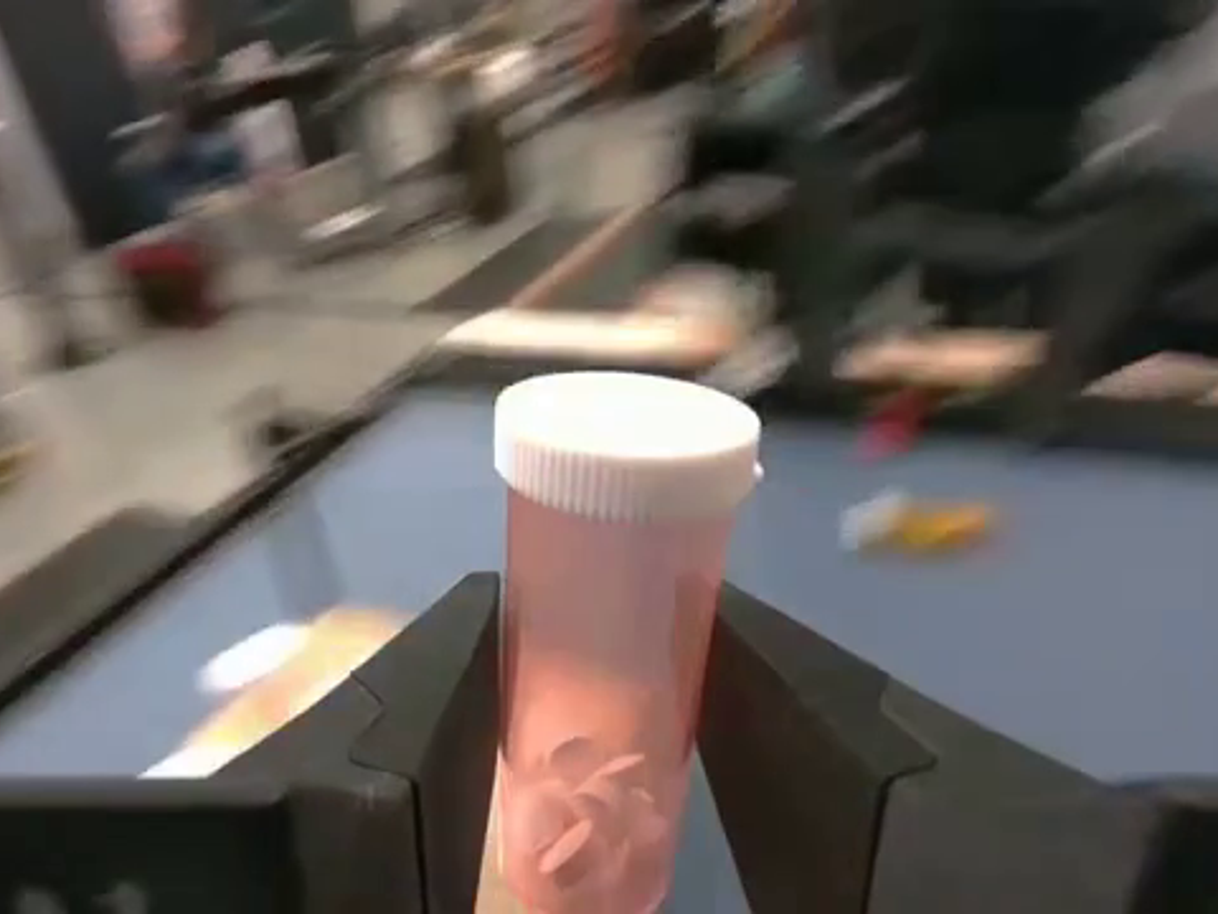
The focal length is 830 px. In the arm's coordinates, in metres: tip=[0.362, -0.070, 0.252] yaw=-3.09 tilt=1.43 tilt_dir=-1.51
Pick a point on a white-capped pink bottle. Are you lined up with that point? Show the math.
White-capped pink bottle: at (617, 646)
Spot straight below the gripper: (596, 608)
Gap right in the image ≈ 0.001 m
Gap up in the image ≈ -0.021 m
Image right, in the arm's axes = (cos(yaw), sin(yaw)) = (cos(-3.09), sin(-3.09)) = (-0.999, -0.052)
Image up, in the arm's axes = (-sin(yaw), cos(yaw)) = (0.052, -0.999)
Move = gap right * image right + gap up * image up = 0.001 * (-0.999, -0.052) + (-0.021) * (0.052, -0.999) = (-0.002, 0.021) m
Target = tip + move = (0.362, -0.070) + (-0.002, 0.021) = (0.360, -0.049) m
Length of the move = sqrt((-0.002)^2 + 0.021^2) = 0.021 m
Lined up (within 0.02 m)? 0.021 >= 0.02, so no
